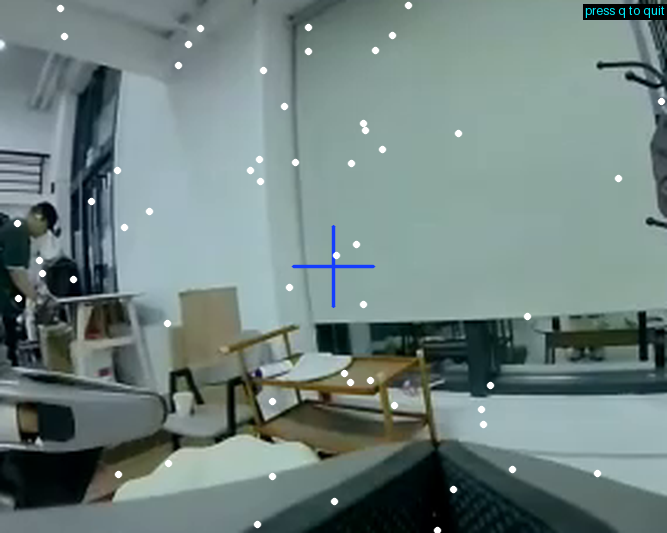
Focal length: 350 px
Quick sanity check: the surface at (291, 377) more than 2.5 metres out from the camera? No.
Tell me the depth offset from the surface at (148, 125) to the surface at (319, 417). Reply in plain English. Approximately -1.42 metres.
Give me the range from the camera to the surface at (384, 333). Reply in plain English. It's about 2.11 metres away.
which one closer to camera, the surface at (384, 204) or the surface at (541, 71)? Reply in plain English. Going with the surface at (541, 71).
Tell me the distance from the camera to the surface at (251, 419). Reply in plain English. 1.57 metres, roughly.
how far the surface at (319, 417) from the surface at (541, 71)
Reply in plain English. approx 1.68 metres
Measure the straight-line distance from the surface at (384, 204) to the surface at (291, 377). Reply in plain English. The distance is about 0.87 metres.
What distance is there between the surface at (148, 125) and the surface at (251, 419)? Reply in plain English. Somewhere around 2.54 metres.
